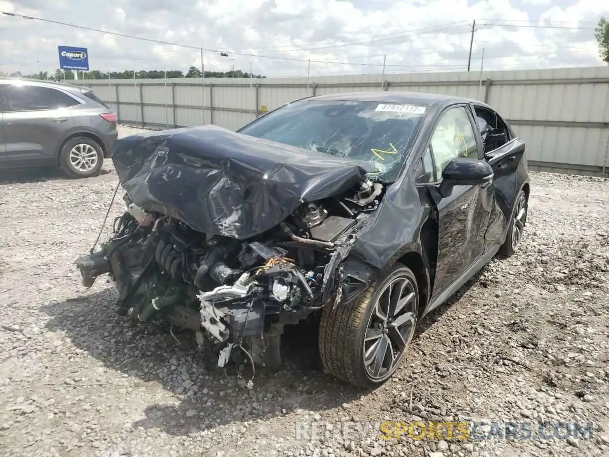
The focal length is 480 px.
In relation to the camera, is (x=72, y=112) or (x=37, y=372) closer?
(x=37, y=372)

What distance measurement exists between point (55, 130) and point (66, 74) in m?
33.9

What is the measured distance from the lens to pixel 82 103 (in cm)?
906

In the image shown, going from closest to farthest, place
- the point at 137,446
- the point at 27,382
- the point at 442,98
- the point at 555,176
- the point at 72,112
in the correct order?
1. the point at 137,446
2. the point at 27,382
3. the point at 442,98
4. the point at 72,112
5. the point at 555,176

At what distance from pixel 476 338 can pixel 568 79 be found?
10238 millimetres

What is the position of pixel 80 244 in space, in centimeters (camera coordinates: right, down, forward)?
(-242, 18, 520)

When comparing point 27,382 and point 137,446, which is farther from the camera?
point 27,382

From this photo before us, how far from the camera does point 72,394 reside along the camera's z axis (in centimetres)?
273

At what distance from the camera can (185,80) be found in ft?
73.2

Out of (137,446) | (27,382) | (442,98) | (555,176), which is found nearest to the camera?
(137,446)

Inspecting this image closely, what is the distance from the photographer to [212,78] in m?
20.9

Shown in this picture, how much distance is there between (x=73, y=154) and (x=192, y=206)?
23.9ft

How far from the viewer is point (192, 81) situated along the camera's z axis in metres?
21.8

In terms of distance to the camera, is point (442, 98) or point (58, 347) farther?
point (442, 98)

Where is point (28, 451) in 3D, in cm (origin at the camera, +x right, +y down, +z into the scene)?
(-133, 107, 232)

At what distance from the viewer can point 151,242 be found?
120 inches

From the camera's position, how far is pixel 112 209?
7.07 meters

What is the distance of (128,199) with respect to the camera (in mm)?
3369

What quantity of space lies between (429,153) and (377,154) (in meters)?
0.37

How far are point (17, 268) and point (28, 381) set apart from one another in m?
2.05

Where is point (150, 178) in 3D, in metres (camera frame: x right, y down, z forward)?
(-0.99, -0.32, 3.10)

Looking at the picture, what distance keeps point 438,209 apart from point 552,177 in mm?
9098

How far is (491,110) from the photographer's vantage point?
15.9ft
